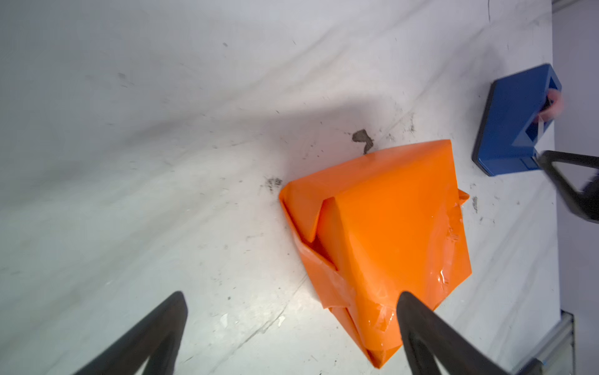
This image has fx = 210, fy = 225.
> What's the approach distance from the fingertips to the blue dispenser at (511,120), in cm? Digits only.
26.2
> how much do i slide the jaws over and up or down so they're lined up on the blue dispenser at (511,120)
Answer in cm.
33.6 right, 2.6 up
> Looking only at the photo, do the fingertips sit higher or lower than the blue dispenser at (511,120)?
lower
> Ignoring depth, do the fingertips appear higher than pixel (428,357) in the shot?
yes
